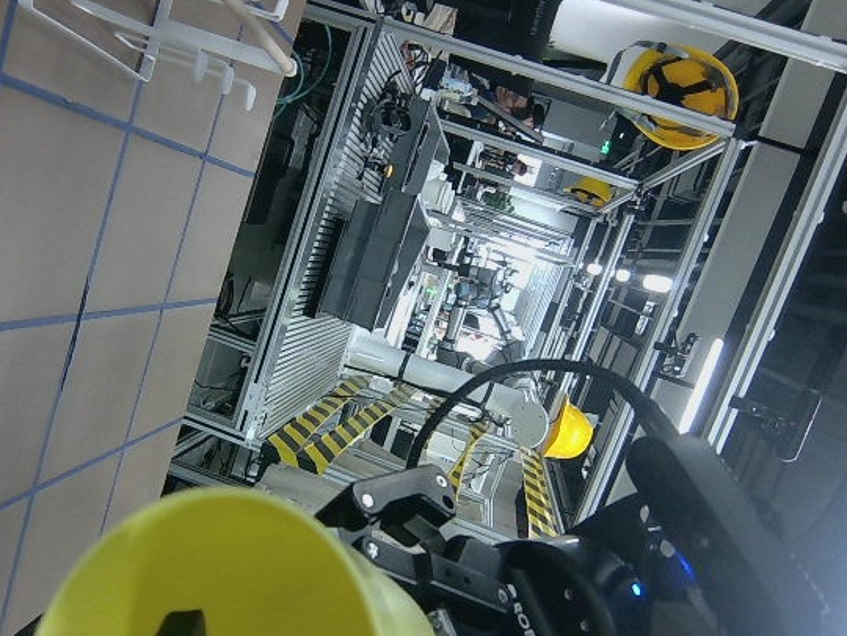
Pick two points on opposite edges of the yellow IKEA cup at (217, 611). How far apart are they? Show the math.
True span ~ 8.8 cm
Opposite edges: (47, 611), (421, 611)
Span in the image = 421 - 47 = 374 px
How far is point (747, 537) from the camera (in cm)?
24.4
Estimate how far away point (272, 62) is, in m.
0.80
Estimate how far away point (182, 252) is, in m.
1.13
